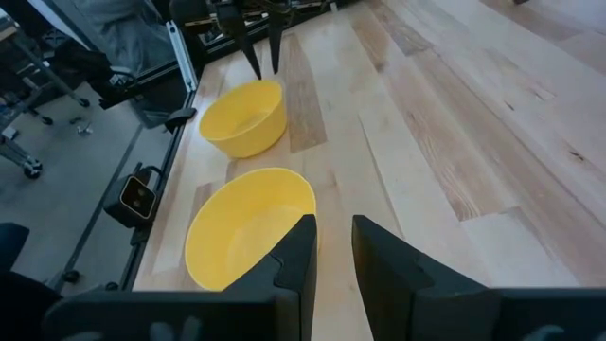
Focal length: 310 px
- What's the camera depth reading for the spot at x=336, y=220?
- 28.2 centimeters
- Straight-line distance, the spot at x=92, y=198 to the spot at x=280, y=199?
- 235.1 centimeters
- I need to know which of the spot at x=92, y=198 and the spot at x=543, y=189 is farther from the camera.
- the spot at x=92, y=198
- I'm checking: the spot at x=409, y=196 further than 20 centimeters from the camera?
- yes
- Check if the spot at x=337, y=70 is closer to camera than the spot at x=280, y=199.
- no
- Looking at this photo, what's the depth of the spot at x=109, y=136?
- 278.1 centimeters
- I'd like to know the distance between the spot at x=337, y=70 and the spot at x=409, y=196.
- 26.2 centimeters
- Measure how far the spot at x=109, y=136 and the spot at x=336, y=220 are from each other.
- 310.1 centimeters
